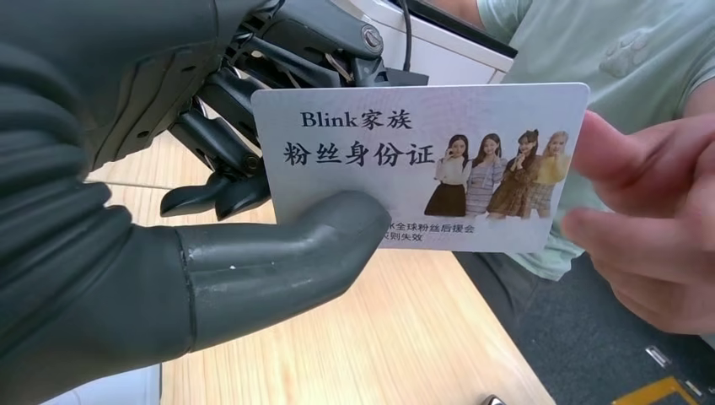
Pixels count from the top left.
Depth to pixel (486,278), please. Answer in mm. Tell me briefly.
The z-distance from the camera to pixel (486,278) is 675 mm.

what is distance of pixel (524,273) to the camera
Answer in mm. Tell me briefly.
Measured from the camera, pixel (524,273) is 670 mm away.

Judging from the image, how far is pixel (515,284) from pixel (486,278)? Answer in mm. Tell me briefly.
The Euclidean distance from pixel (515,284) to pixel (486,278) measures 53 mm.

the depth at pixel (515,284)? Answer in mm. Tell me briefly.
The distance between the lens and pixel (515,284) is 670 mm.

